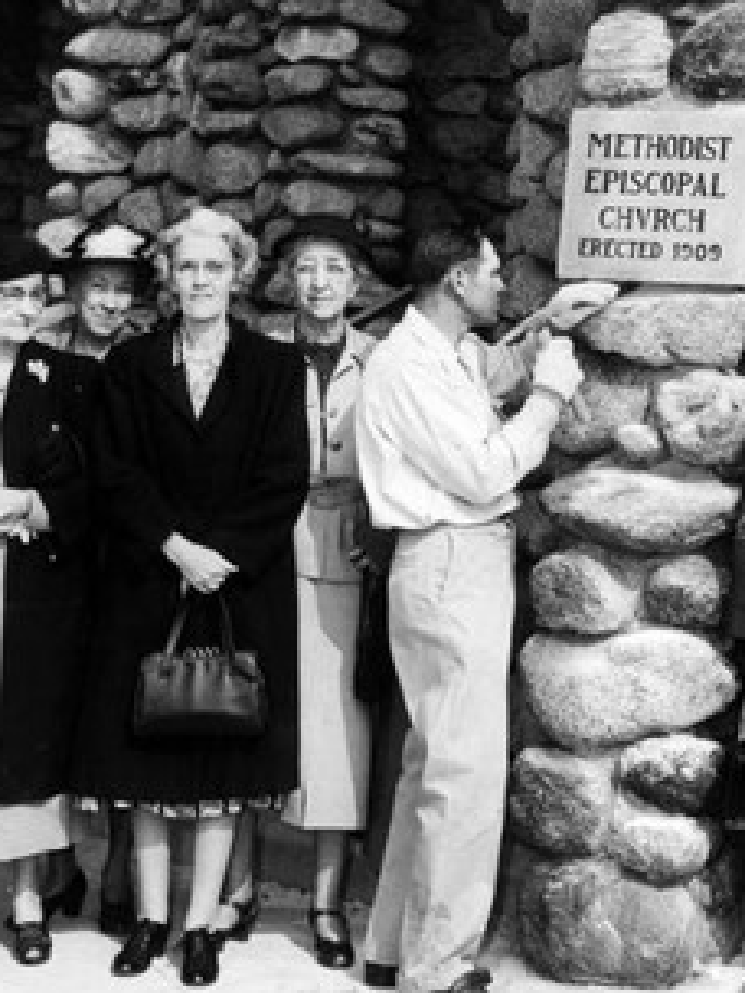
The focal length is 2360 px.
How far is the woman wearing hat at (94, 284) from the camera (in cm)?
603.1
